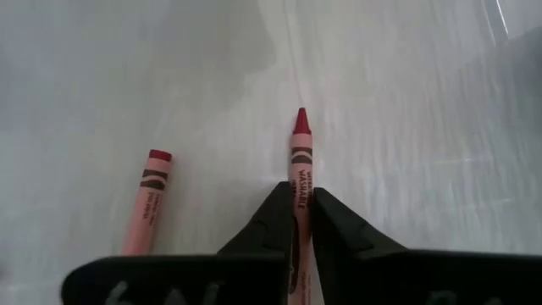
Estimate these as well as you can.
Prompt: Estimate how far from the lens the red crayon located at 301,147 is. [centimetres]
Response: 10.4 cm.

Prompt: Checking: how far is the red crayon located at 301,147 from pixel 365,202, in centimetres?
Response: 3.3 cm.

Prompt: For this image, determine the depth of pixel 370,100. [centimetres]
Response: 11.5 cm.

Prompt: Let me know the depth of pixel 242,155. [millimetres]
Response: 104 mm.

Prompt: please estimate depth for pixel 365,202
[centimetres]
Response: 10.7 cm.

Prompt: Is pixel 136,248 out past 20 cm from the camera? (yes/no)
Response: No.

